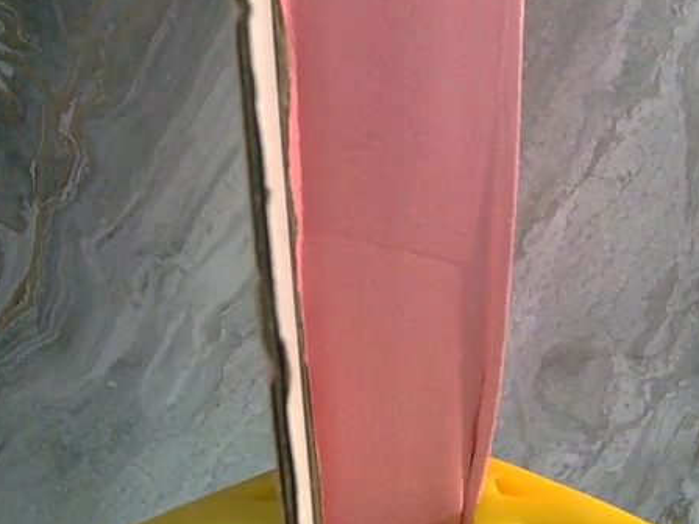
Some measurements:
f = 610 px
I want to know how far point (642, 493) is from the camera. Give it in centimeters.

approx. 22.4 centimeters

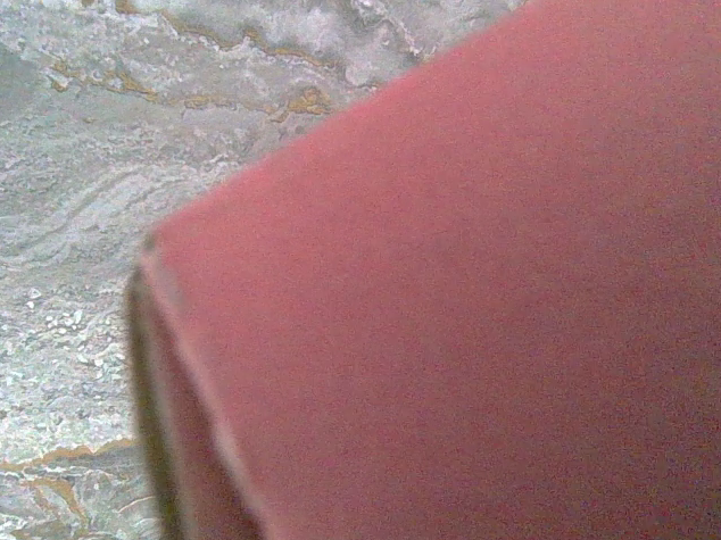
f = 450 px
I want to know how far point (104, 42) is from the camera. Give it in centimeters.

approx. 11.2 centimeters

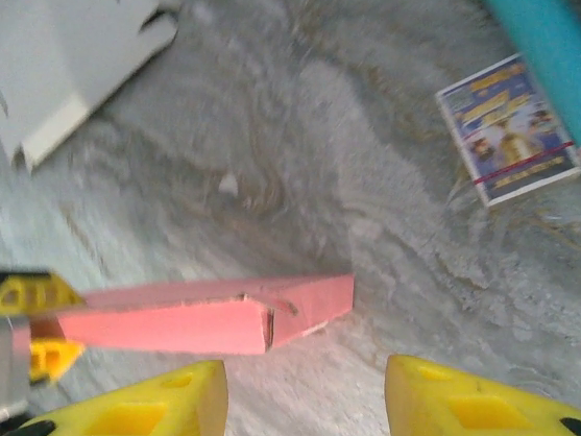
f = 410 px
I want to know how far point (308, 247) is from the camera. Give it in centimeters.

approx. 33.2 centimeters

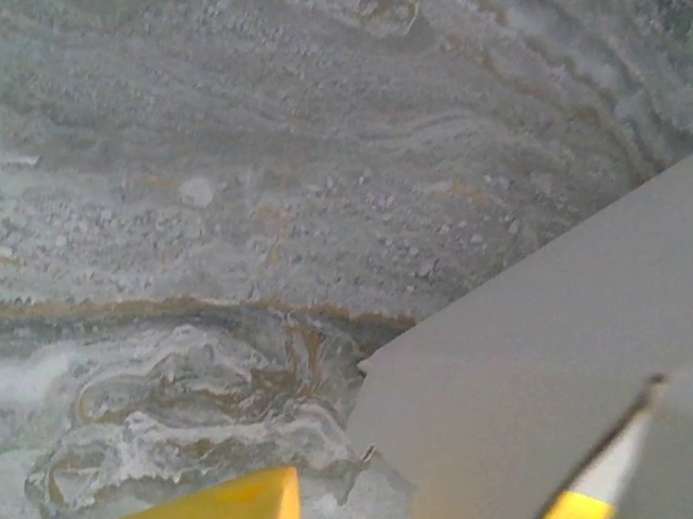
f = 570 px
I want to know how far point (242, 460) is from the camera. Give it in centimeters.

approx. 18.8 centimeters

